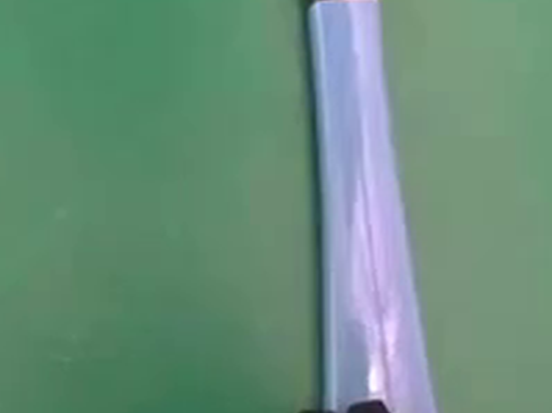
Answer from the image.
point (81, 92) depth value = 10.7 centimeters
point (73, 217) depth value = 10.4 centimeters
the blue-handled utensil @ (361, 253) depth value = 10.9 centimeters
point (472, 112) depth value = 11.4 centimeters
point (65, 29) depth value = 10.8 centimeters
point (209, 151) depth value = 10.8 centimeters
